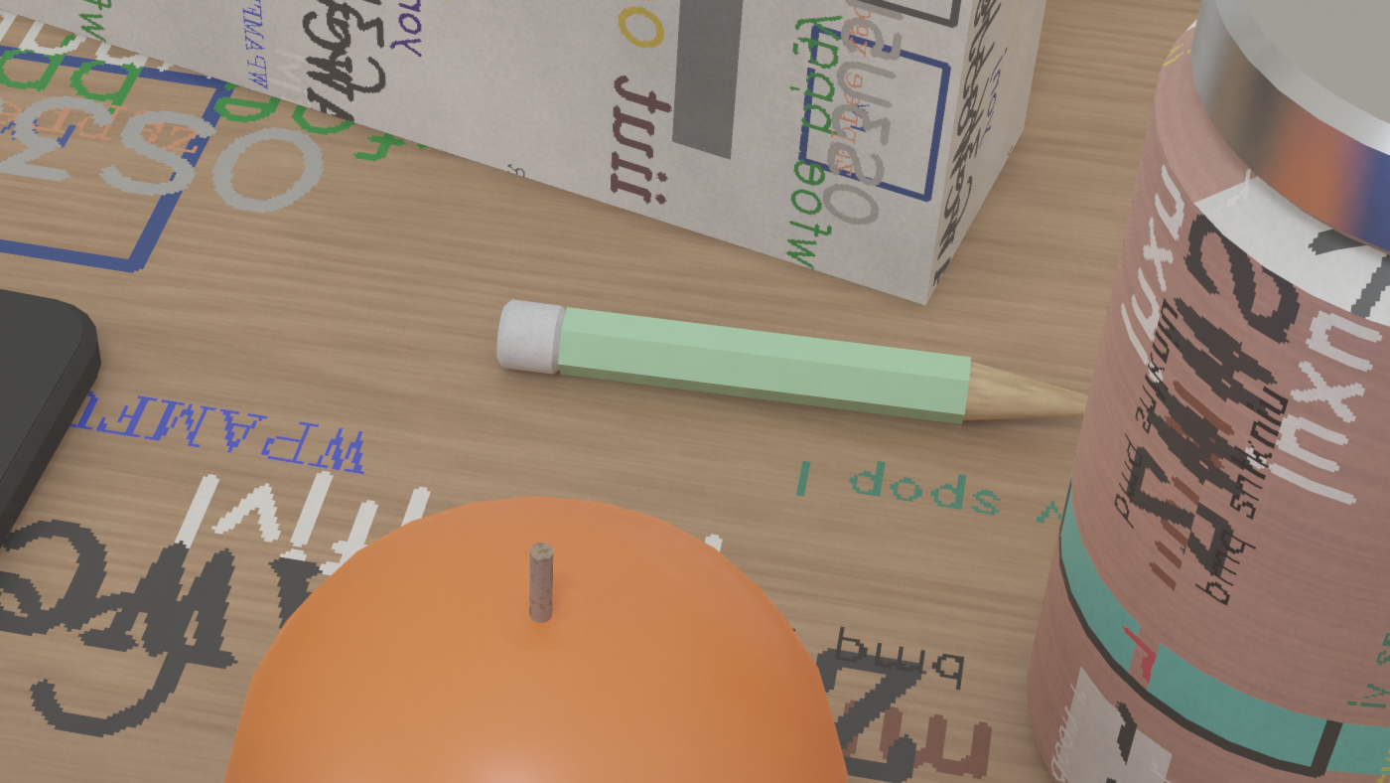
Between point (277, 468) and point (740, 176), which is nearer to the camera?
point (277, 468)

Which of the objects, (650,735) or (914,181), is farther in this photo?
(914,181)

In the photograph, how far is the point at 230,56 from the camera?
44.4 cm

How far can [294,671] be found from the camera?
281 mm

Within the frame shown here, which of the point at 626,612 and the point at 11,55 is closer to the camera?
the point at 626,612

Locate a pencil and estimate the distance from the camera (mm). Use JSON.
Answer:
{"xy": [770, 366], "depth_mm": 391}

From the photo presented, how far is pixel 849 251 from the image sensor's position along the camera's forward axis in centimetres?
41.4

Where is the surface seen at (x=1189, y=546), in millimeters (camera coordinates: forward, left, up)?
(293, -57, -18)

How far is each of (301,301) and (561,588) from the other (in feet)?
0.472

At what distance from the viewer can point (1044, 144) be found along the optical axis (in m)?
0.448

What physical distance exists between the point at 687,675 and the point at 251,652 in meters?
0.102

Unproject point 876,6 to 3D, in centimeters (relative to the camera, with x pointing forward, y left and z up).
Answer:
(38.1, -2.7, 5.8)

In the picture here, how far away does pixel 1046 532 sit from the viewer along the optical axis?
1.249 feet

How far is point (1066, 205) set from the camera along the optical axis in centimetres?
43.7

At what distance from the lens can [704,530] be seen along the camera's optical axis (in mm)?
377

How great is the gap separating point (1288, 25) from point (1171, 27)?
0.722ft

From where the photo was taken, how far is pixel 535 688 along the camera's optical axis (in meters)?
0.269

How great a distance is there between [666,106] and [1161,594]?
0.143 metres
